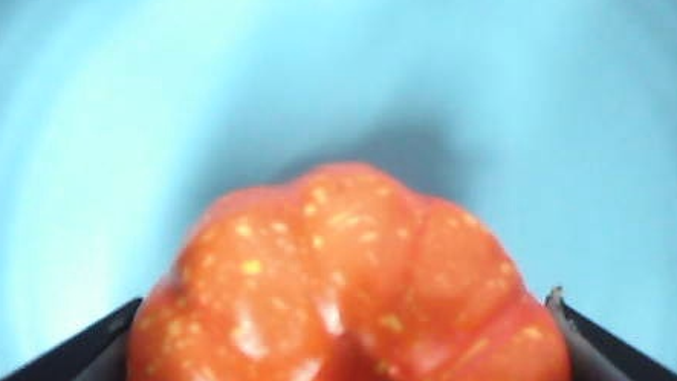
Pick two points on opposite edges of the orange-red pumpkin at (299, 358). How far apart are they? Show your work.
Actual span: about 7.0 cm
Opposite edges: (129, 358), (569, 358)
Apparent span = 569 - 129 = 440 px
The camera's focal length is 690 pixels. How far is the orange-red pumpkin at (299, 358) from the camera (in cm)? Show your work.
Depth = focal length * actual span / apparent span = 690 * 7.0 / 440 = 11.0 cm
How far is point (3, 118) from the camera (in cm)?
14.6
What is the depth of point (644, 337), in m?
0.17
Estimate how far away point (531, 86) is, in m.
0.17
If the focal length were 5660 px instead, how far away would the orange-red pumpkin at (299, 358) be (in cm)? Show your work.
Depth = focal length * actual span / apparent span = 5660 * 7.0 / 440 = 90.0 cm
